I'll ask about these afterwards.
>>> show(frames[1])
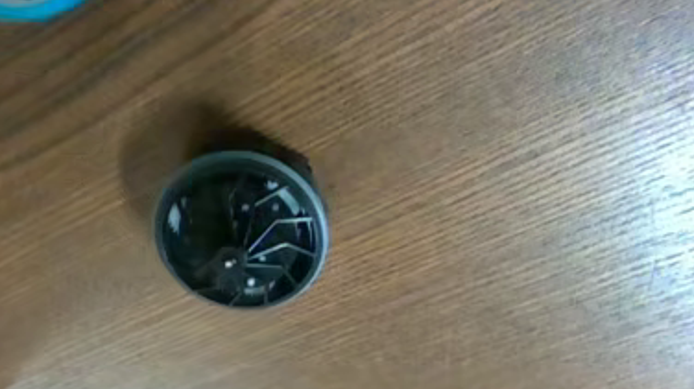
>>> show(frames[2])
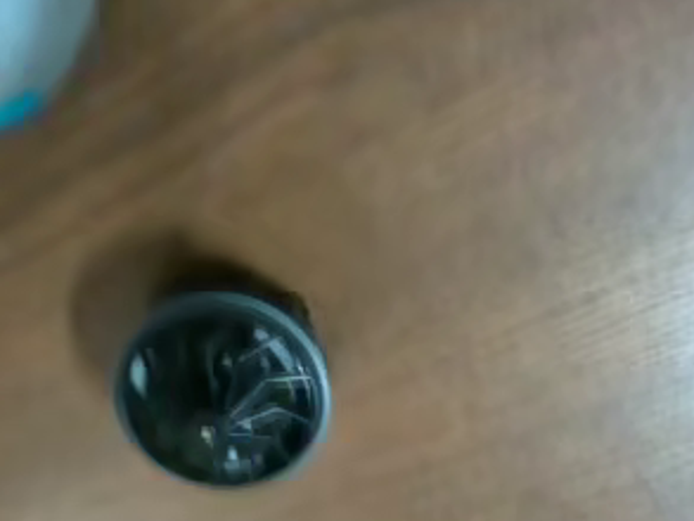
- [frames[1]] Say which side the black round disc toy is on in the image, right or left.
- left
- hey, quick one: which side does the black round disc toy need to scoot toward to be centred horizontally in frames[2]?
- right
